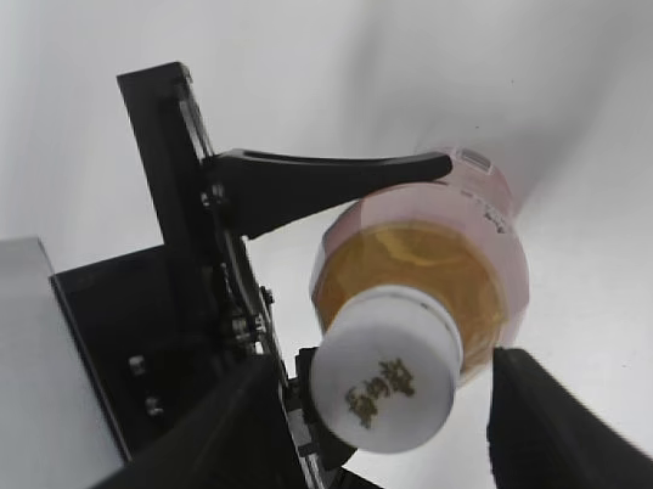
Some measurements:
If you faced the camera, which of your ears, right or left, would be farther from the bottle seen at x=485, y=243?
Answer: right
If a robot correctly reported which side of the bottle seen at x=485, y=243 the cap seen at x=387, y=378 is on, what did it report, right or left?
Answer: left
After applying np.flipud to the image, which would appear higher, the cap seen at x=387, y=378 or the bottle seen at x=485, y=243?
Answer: the cap
